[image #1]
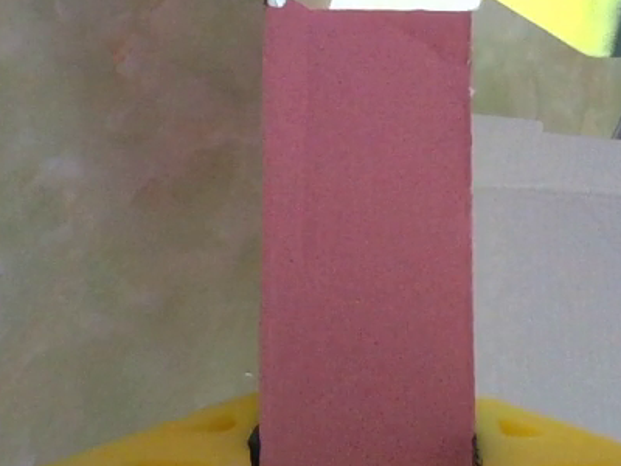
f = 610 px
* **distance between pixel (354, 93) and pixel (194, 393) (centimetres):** 13.8
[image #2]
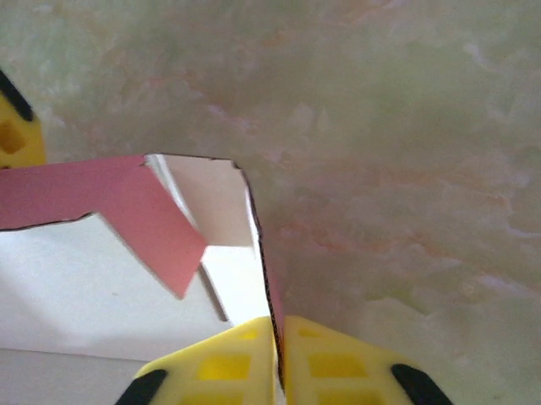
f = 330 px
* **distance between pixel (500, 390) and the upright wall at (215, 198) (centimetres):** 14.1
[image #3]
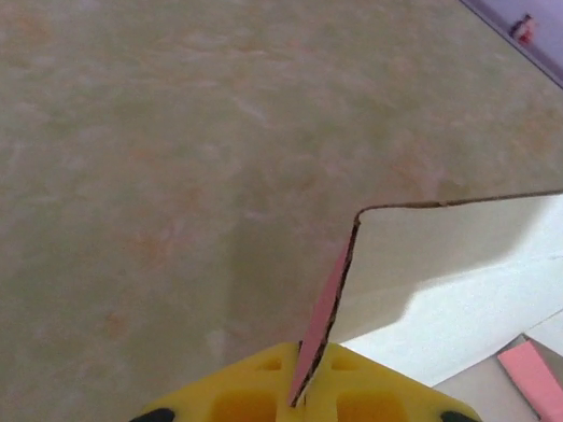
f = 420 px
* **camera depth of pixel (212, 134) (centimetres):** 32.2
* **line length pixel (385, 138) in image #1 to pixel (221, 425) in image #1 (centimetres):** 4.3
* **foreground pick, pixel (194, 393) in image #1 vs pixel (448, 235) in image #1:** pixel (448, 235) in image #1
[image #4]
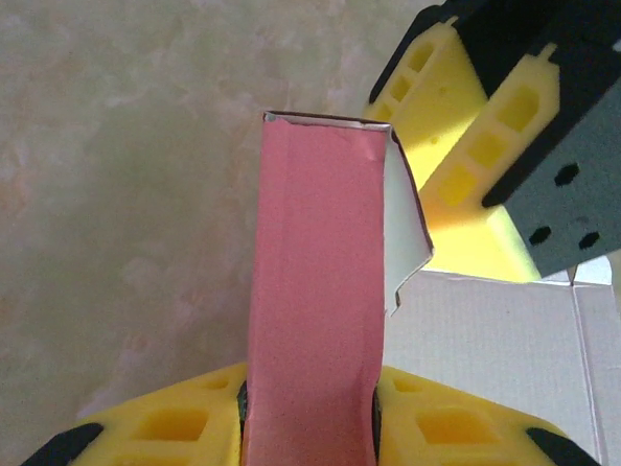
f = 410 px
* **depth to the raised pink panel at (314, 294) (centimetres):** 7.9
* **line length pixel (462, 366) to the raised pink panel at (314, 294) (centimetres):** 17.1
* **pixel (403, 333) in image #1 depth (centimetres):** 7.5
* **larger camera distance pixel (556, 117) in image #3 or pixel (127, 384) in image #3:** pixel (556, 117) in image #3
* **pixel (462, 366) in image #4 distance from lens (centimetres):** 21.8
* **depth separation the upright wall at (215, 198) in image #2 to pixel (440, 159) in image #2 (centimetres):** 5.3
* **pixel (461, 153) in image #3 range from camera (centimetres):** 38.5
